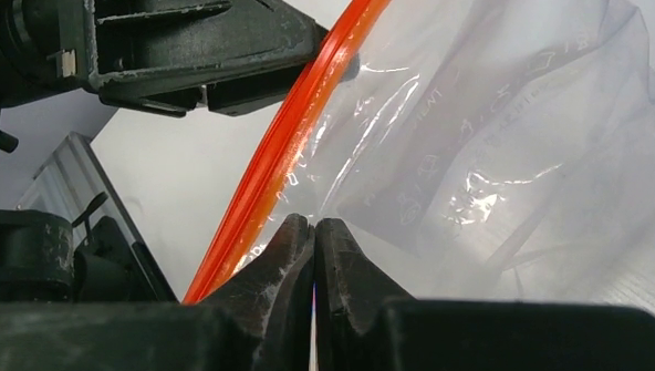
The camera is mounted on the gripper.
1. How far does the camera sit from the point at (619, 245)? Give it in millimeters. Reply in plain English.
Roughly 306 mm from the viewpoint.
2. How far does the camera sit from the point at (517, 251)? Give it in millimeters. Reply in plain English.
Roughly 324 mm from the viewpoint.
3. How far does the camera sit from the point at (206, 189)? Give it in millimeters. Reply in plain English.
Roughly 507 mm from the viewpoint.
